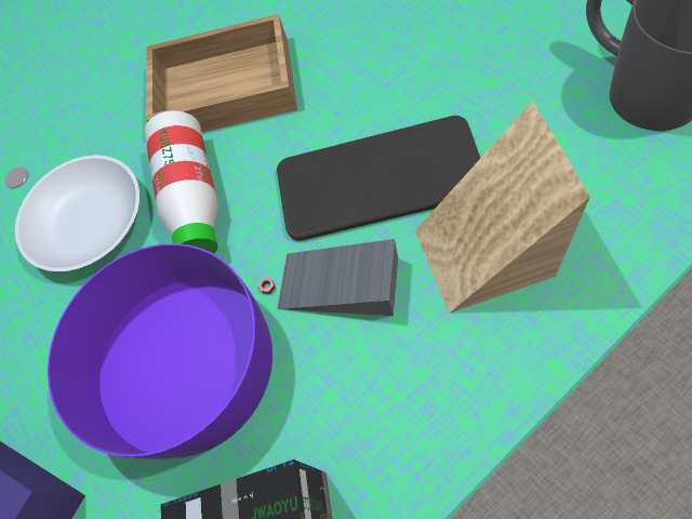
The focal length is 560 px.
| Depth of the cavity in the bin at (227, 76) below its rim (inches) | 1 |
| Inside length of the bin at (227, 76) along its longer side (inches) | 4 |
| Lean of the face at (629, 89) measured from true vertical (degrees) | 4 |
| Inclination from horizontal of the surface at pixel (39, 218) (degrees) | 39 |
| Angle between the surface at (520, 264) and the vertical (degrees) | 0 |
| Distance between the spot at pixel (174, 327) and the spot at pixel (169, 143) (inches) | 5 |
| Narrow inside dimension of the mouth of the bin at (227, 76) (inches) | 3 |
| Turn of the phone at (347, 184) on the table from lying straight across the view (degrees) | 10 |
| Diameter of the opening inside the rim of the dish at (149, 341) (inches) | 5 |
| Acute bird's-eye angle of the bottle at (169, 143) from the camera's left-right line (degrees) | 73 |
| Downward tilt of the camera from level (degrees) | 63 |
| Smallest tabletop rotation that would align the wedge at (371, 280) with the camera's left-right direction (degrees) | 7 |
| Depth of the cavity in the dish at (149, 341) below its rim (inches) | 2 |
